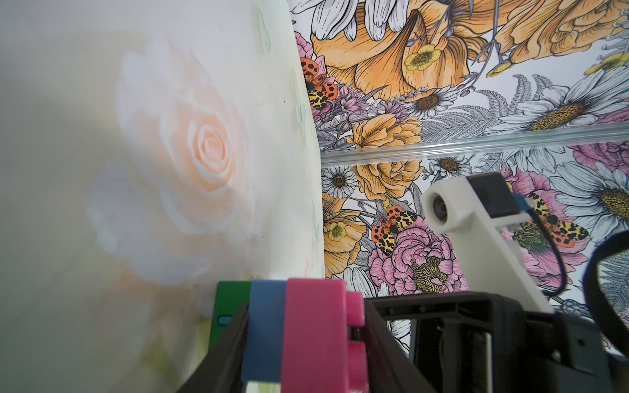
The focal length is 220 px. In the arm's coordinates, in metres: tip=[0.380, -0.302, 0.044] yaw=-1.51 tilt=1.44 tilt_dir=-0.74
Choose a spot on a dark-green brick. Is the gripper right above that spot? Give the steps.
Dark-green brick: at (231, 299)
Going straight down, the gripper lands at: (236, 312)
Gap right in the picture ≈ -0.003 m
Gap up in the picture ≈ 0.005 m
Picture right, in the arm's axes = (cos(yaw), sin(yaw)) = (cos(-1.51), sin(-1.51)) = (0.061, -0.998)
Picture up, in the arm's axes = (-sin(yaw), cos(yaw)) = (0.998, 0.061)
Move = gap right × picture right + gap up × picture up = -0.003 × (0.061, -0.998) + 0.005 × (0.998, 0.061) = (0.005, 0.003) m
New position = tip + move = (0.380, -0.302) + (0.005, 0.003) = (0.385, -0.299) m
Distance to move = √(0.005² + 0.003²) = 0.006 m
Lined up (within 0.02 m)? 0.006 < 0.02, so yes
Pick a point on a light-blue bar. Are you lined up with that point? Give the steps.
Light-blue bar: at (265, 323)
Going straight down, the gripper lands at: (236, 312)
Gap right in the picture ≈ -0.023 m (as if seen from straight overhead; perspective puts the point's pixel right of the landing spot)
Gap up in the picture ≈ 0.001 m
Picture right, in the arm's axes = (cos(yaw), sin(yaw)) = (cos(-1.51), sin(-1.51)) = (0.061, -0.998)
Picture up, in the arm's axes = (-sin(yaw), cos(yaw)) = (0.998, 0.061)
Move = gap right × picture right + gap up × picture up = -0.023 × (0.061, -0.998) + 0.001 × (0.998, 0.061) = (0.000, 0.023) m
New position = tip + move = (0.380, -0.302) + (0.000, 0.023) = (0.380, -0.279) m
Distance to move = √(0.000² + 0.023²) = 0.023 m
Lined up (within 0.02 m)? 0.023 ≥ 0.02, so no
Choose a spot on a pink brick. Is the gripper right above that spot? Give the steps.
Pink brick: at (316, 333)
Going straight down, the gripper lands at: (236, 312)
Gap right in the picture ≈ -0.033 m (as if seen from straight overhead; perspective puts the point's pixel right of the landing spot)
Gap up in the picture ≈ 0.002 m
Picture right, in the arm's axes = (cos(yaw), sin(yaw)) = (cos(-1.51), sin(-1.51)) = (0.061, -0.998)
Picture up, in the arm's axes = (-sin(yaw), cos(yaw)) = (0.998, 0.061)
Move = gap right × picture right + gap up × picture up = -0.033 × (0.061, -0.998) + 0.002 × (0.998, 0.061) = (0.000, 0.033) m
New position = tip + move = (0.380, -0.302) + (0.000, 0.033) = (0.380, -0.269) m
Distance to move = √(0.000² + 0.033²) = 0.033 m
Lined up (within 0.02 m)? 0.033 ≥ 0.02, so no
